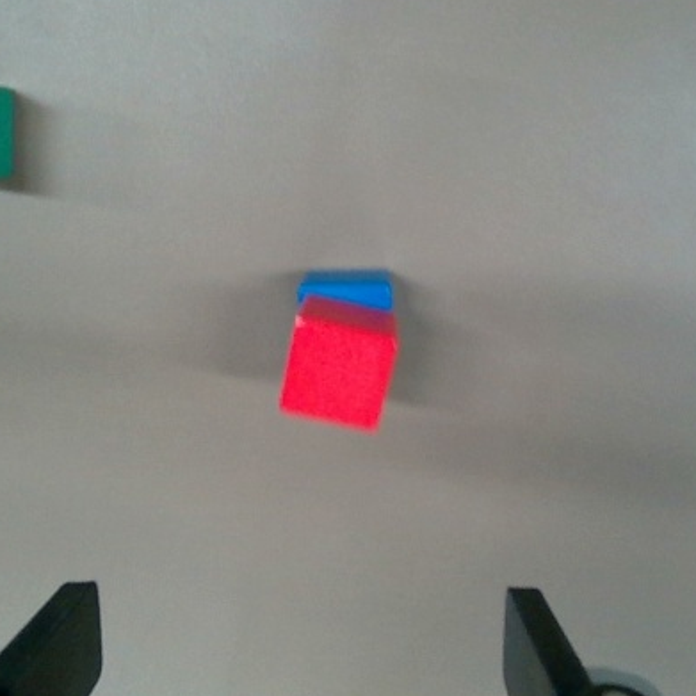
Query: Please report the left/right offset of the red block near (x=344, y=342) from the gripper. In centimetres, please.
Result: right: 0.7 cm
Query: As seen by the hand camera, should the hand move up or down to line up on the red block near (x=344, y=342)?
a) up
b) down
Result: a
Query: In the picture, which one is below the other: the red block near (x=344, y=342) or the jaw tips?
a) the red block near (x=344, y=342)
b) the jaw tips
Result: b
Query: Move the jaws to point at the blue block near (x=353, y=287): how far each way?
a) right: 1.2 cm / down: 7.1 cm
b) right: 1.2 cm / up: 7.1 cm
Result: b
